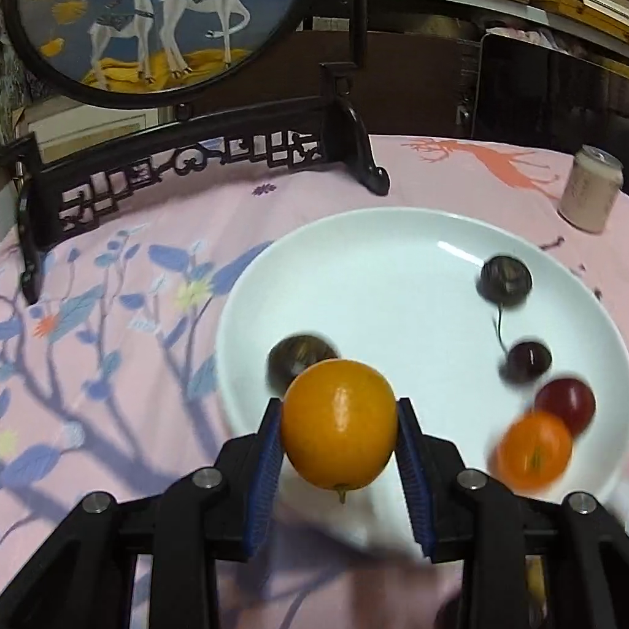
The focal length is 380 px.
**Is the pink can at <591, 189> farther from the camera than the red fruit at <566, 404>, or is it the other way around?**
The pink can is deeper.

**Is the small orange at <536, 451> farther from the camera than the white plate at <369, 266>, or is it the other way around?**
The white plate is deeper.

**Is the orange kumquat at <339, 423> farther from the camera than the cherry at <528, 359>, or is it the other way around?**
The cherry is deeper.

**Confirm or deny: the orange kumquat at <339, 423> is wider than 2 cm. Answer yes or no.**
yes

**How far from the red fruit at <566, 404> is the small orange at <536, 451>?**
Somewhere around 36 mm.

